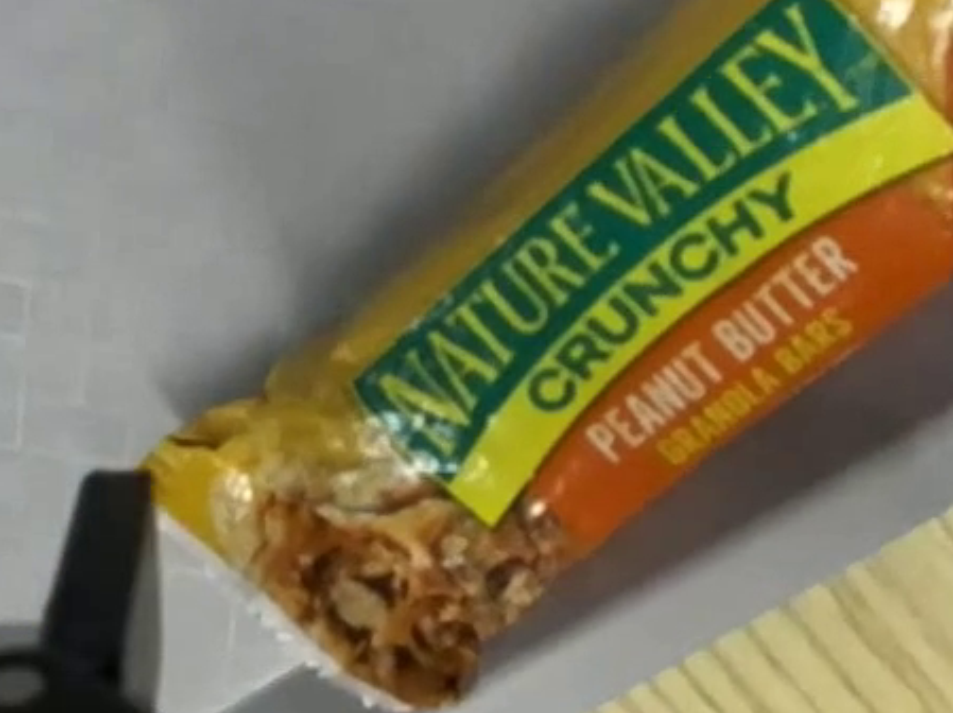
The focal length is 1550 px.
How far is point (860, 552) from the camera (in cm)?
19.1
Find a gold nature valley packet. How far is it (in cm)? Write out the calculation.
Pixel: (934, 41)
Edges: (571, 116), (791, 394)
Size in pixels = sqrt((791 - 571)^2 + (394 - 116)^2) = 355 px
Actual size ≈ 3.9 cm
Distance from the camera = focal length * actual size / size in pixels = 1550 * 3.9 / 355 = 17.0 cm
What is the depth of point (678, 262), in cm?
16.7
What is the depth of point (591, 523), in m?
0.181
